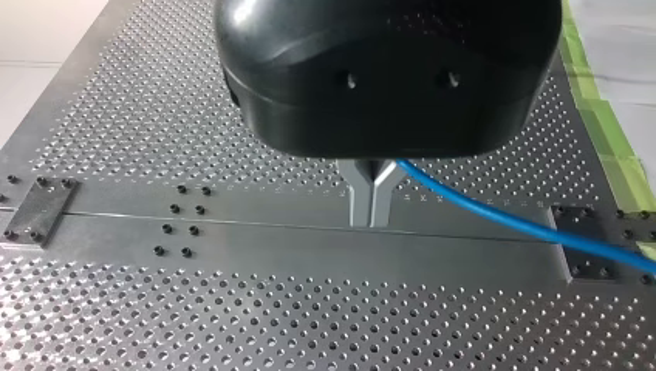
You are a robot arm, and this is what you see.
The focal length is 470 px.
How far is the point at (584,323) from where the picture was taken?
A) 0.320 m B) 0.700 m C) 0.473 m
C) 0.473 m
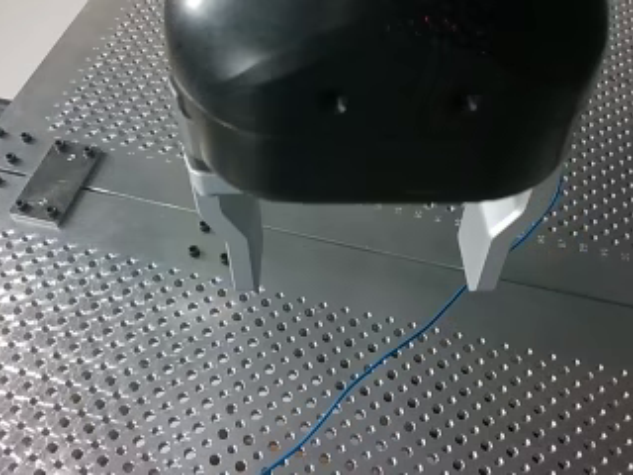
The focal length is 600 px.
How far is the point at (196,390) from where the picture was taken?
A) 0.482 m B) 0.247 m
A) 0.482 m
